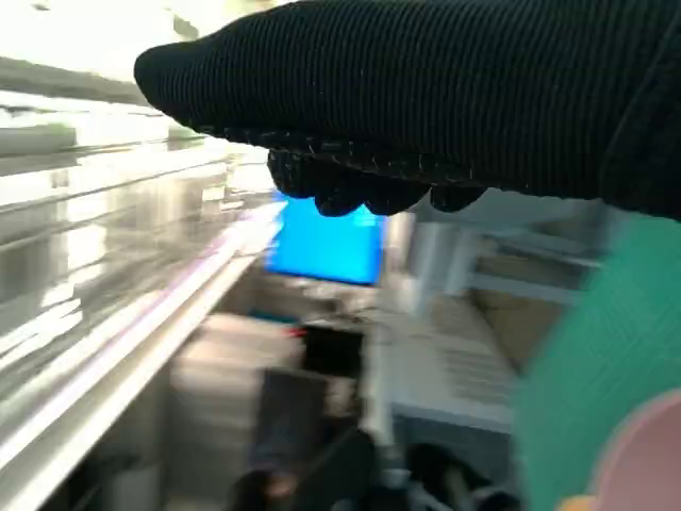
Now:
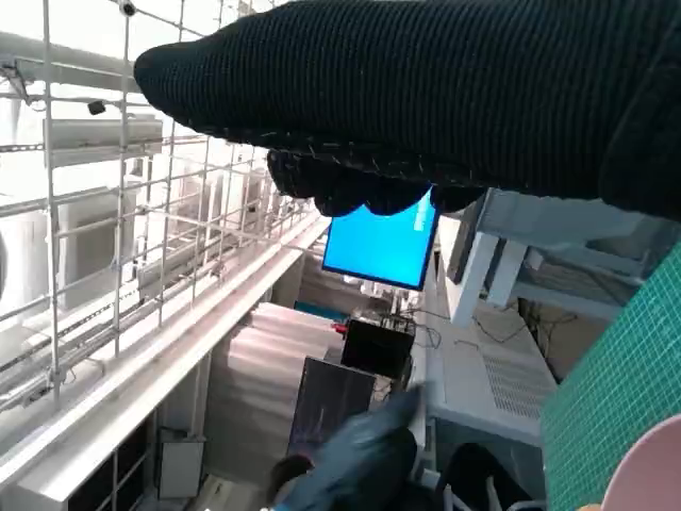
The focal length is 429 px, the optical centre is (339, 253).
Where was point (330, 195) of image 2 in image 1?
on the gripper
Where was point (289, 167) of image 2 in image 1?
on the gripper
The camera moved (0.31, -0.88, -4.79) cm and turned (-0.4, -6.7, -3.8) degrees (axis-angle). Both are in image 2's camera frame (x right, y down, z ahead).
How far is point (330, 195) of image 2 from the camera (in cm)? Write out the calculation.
Same point in image 1: it moves with the camera, so can't triangulate
Estimated depth ~ 11.3 cm
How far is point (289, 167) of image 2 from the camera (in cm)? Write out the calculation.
Same point in image 1: it moves with the camera, so can't triangulate
Estimated depth ~ 10.5 cm
